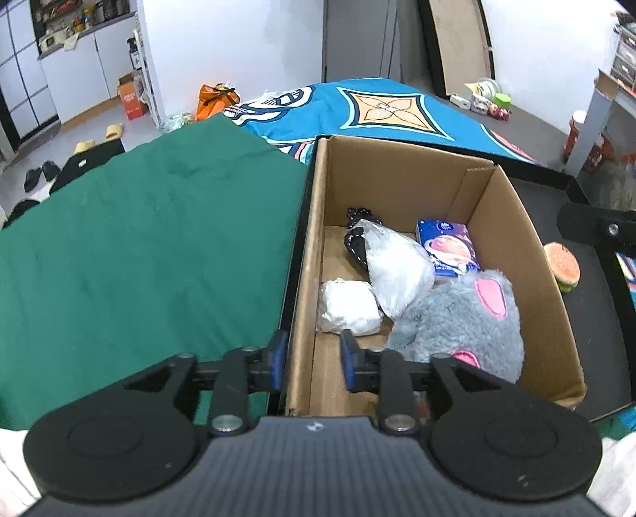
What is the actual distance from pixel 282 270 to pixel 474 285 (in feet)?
0.540

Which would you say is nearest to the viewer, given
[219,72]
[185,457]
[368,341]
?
[185,457]

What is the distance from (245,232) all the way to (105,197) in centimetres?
23.2

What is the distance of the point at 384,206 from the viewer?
247mm

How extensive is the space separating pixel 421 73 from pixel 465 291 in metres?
0.716

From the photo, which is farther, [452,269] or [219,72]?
[219,72]

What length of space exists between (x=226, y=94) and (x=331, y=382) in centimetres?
121.4

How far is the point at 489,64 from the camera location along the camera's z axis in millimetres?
663

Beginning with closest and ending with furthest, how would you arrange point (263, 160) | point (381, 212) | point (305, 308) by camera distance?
point (305, 308)
point (381, 212)
point (263, 160)

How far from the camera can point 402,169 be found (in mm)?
217

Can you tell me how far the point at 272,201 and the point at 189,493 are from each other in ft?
0.980

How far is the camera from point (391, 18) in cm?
86.6

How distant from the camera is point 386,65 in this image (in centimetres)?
104.9

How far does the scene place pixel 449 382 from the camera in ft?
0.243

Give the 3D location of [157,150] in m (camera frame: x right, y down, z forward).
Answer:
(-0.242, -0.179, 0.391)

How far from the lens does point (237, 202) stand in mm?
314

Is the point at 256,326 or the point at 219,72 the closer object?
the point at 256,326

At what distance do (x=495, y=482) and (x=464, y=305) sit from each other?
0.332 feet

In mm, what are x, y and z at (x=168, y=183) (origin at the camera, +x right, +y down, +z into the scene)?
(-187, -107, 342)

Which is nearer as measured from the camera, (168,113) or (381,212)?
(381,212)

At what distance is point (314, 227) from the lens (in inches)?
5.83

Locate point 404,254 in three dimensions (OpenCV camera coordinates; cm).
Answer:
(5.9, -0.7, 18.5)

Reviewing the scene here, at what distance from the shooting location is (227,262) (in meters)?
0.263
